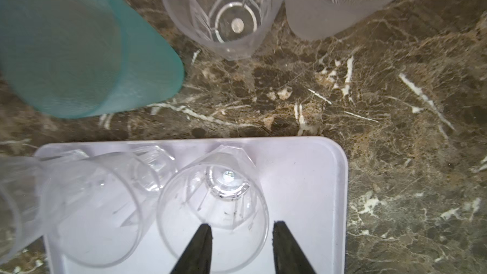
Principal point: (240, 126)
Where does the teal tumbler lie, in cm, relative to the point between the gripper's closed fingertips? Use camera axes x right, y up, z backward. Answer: (-8.2, 7.8, -1.1)
